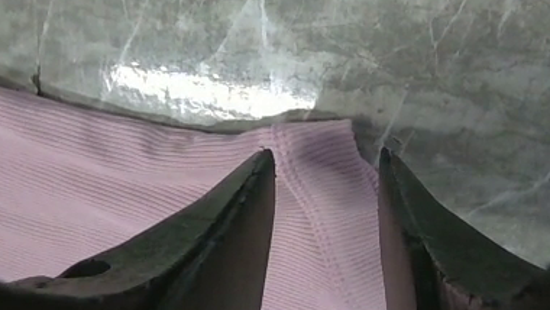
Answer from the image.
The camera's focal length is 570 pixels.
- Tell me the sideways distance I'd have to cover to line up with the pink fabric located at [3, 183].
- Left by 0.118 metres.
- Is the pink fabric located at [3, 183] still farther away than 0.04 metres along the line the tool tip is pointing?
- No.
